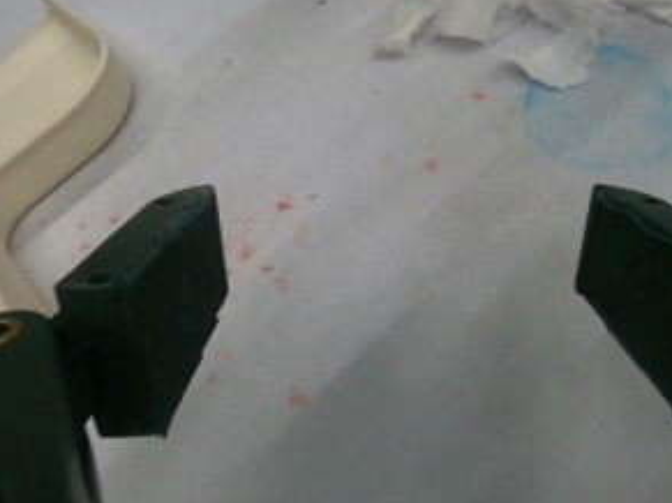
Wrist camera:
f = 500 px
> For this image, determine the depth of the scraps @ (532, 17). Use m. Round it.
Around 0.16 m
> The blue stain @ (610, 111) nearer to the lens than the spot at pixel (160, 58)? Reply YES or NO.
YES
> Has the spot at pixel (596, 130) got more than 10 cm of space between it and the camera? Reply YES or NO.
YES
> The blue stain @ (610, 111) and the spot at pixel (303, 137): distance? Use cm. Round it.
Around 9 cm
